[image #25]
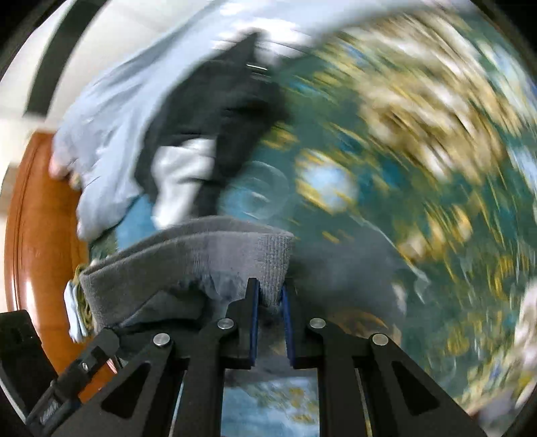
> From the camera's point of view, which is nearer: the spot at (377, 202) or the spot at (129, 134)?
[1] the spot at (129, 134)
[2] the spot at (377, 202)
[2]
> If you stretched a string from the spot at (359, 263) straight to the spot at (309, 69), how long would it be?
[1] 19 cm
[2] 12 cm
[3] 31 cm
[3]
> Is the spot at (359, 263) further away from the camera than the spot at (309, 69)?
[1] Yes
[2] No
[2]
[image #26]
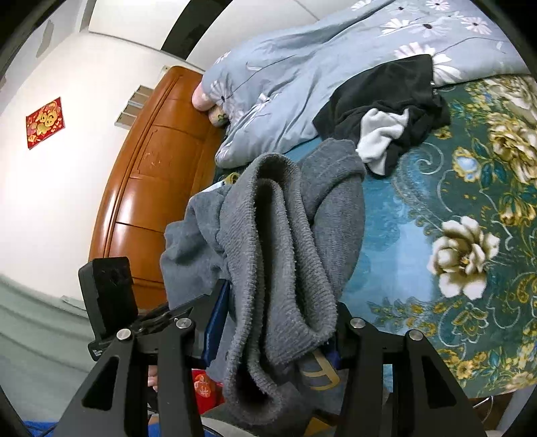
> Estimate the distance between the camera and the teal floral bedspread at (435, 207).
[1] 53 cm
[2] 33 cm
[2]
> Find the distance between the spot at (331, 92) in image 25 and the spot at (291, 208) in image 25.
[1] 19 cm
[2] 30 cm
[1]
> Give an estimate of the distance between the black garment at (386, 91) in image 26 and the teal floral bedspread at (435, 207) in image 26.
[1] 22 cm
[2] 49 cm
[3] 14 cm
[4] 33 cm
[4]
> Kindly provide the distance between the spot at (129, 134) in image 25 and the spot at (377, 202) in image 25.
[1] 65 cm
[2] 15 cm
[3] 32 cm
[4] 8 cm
[1]
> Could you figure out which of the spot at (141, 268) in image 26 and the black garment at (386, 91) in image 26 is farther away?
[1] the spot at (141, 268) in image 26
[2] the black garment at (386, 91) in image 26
[1]
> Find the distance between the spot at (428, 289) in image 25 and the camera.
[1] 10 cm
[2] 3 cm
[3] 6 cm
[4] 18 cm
[4]
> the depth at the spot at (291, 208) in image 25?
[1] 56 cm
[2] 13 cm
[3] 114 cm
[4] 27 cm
[4]
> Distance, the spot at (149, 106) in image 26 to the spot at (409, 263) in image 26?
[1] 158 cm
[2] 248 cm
[1]
